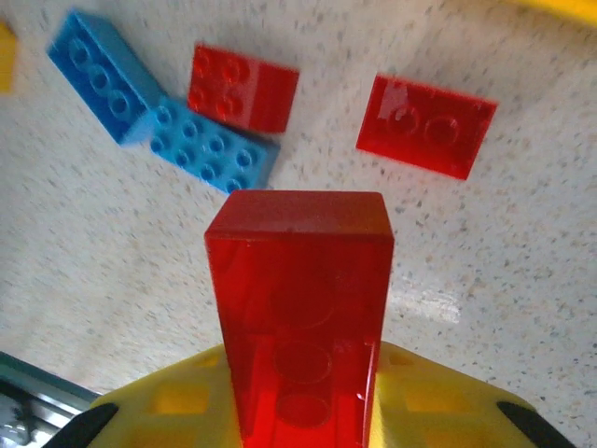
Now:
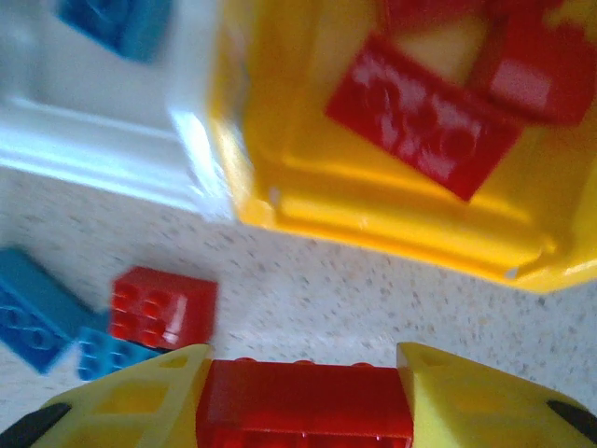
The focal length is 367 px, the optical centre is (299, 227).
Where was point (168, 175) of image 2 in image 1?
out of view
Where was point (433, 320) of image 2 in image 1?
[531, 133]
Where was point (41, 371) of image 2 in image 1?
[120, 141]
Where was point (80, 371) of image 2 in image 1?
[154, 145]
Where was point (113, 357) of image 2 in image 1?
[186, 131]
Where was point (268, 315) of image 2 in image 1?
[345, 114]
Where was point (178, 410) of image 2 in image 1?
on the gripper
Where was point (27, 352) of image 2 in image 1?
[110, 120]
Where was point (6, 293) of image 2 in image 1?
[97, 55]
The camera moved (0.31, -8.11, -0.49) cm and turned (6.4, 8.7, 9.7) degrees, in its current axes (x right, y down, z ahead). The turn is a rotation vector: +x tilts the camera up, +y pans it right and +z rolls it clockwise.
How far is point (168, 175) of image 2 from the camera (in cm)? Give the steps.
Same point in image 1: out of view, so can't triangulate
Estimated depth: about 13.0 cm
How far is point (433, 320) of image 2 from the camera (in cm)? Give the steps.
Same point in image 1: (531, 133)
Lens distortion: small
With the camera's turn undone = (531, 133) rotated by (-6.4, -8.7, -9.7) degrees = (441, 151)
Parallax in y = 151 - 320 = -169 px
Pixels from centre = 151 - 227 = -76 px
Depth = (focal length * move down - pixels from centre * move ahead) / parallax = (367 * (-8.11) - (-76) * (-0.49)) / (-169) = (-2976.37 - 37.24) / (-169) = -3013.61 / (-169) = 17.8 cm
